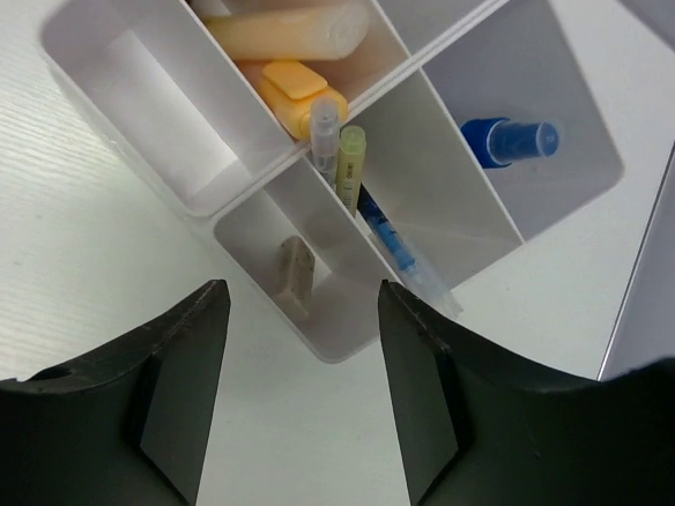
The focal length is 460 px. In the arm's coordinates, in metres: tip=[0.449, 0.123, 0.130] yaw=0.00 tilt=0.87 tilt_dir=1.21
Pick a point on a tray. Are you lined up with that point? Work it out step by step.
Tray: at (126, 67)
Going straight down, the gripper lands at: (253, 266)
Error right in the picture ≈ -0.049 m
Error up in the picture ≈ 0.099 m
Picture right, in the arm's axes = (cos(yaw), sin(yaw)) = (cos(0.00), sin(0.00)) = (1.000, 0.000)
Picture up, in the arm's axes = (-sin(yaw), cos(yaw)) = (0.000, 1.000)
Move = error right × picture right + error up × picture up = -0.049 × (1.000, 0.000) + 0.099 × (0.000, 1.000) = (-0.049, 0.099) m
Goal = tip + move = (0.449, 0.123) + (-0.049, 0.099) = (0.400, 0.222) m
Distance to move = √((-0.049)² + 0.099²) = 0.110 m
Lined up (within 0.02 m)? 0.110 ≥ 0.02, so no
